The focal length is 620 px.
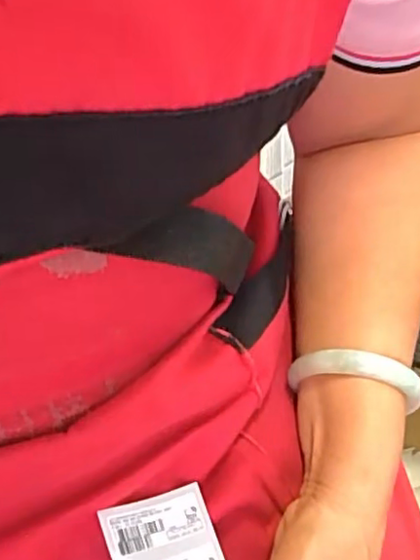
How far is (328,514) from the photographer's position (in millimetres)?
258

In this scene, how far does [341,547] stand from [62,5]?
0.217 meters

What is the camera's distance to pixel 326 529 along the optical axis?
0.253m

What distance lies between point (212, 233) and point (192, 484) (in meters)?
0.122

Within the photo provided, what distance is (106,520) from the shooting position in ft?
0.869

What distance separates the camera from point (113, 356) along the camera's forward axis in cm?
25.8

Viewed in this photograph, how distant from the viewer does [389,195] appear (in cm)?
33.4

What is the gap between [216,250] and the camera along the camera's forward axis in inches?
9.79

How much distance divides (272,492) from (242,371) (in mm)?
65

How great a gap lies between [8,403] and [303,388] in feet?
0.506

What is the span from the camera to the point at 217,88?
0.206 m

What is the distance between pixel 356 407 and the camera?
29.1 centimetres

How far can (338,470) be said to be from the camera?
27.5cm

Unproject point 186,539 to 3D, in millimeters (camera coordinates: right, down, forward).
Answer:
(-11, 121, 274)

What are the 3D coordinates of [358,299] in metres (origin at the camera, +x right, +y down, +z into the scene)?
(0.076, 0.012, 0.322)

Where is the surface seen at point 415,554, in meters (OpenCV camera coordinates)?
(0.121, 0.162, 0.339)
